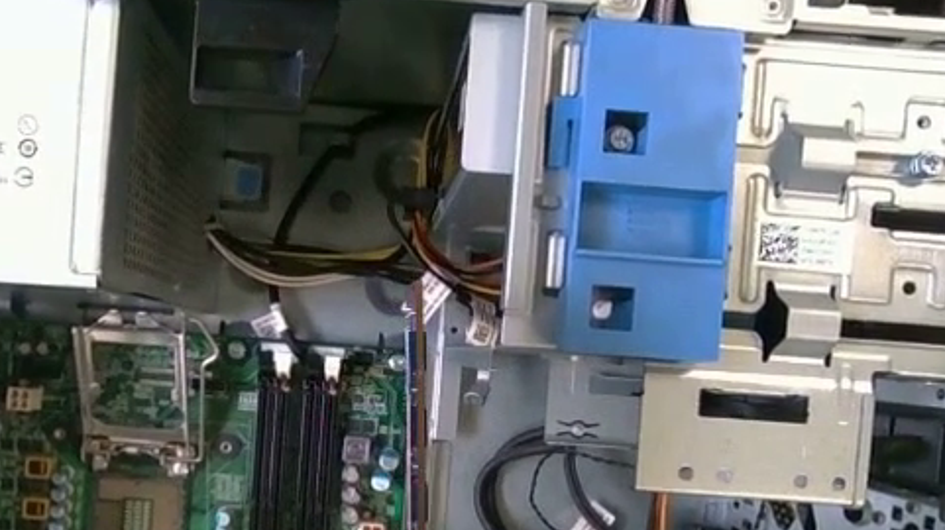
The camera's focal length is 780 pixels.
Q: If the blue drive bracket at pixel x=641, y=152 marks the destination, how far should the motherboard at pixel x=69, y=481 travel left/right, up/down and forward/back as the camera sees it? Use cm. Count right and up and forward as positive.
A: 20.0, 10.4, -15.5
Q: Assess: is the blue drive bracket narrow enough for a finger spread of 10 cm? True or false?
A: true
